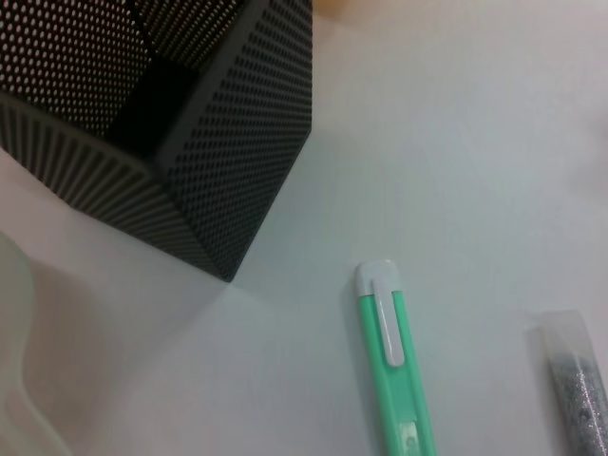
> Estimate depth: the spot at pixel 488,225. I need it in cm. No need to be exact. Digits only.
21
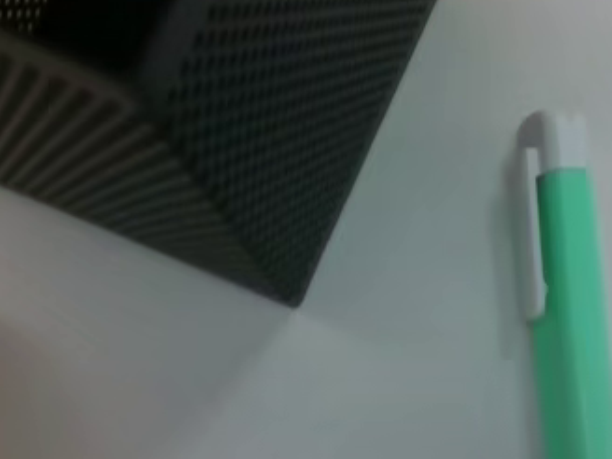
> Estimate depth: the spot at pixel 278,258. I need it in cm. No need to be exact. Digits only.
18
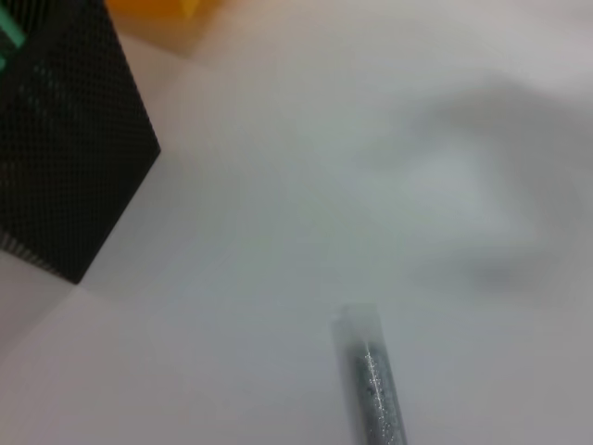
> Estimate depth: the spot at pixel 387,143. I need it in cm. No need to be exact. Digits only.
26
